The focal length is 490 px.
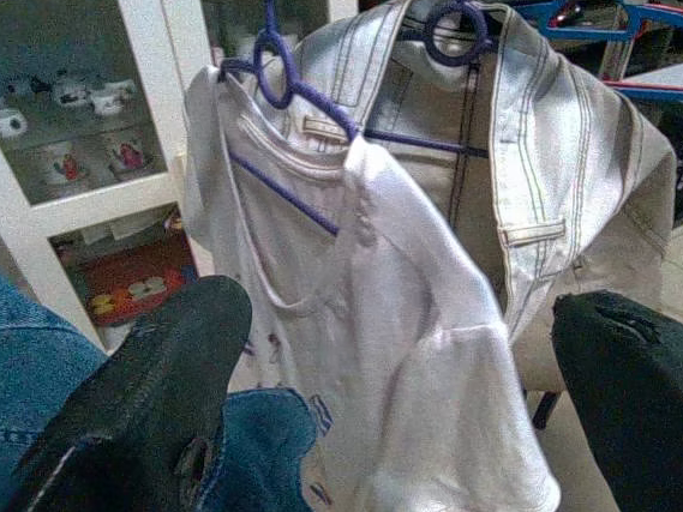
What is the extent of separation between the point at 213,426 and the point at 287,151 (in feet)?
0.848

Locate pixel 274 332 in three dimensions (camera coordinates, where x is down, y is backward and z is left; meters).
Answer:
(0.066, -0.415, 0.056)

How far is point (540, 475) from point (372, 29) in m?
0.267

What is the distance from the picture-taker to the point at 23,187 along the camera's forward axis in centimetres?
84.8

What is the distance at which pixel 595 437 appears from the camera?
0.085 meters

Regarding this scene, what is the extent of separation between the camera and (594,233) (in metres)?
0.307

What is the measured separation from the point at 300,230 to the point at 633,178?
0.744 ft

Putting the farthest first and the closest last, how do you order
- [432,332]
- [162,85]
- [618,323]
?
[162,85] > [432,332] > [618,323]

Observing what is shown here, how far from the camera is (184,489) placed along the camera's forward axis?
0.236ft

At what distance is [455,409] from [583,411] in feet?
0.575

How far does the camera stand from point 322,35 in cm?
31.6

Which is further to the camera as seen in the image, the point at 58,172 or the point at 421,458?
the point at 58,172

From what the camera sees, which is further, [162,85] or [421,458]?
[162,85]

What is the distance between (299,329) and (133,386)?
31.4 centimetres

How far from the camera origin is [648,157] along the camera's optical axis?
32.6 cm

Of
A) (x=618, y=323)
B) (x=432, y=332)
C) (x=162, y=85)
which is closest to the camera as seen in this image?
(x=618, y=323)

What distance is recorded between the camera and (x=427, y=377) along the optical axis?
26.0 centimetres

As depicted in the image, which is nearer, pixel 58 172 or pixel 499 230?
pixel 499 230

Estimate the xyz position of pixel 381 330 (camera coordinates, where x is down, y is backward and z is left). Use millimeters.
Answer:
(44, -284, -23)

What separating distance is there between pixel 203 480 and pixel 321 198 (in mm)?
247

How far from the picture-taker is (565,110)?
302 mm

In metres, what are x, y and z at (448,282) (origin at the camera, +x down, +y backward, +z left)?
(0.013, -0.239, -0.053)

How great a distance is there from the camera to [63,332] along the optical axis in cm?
17.4
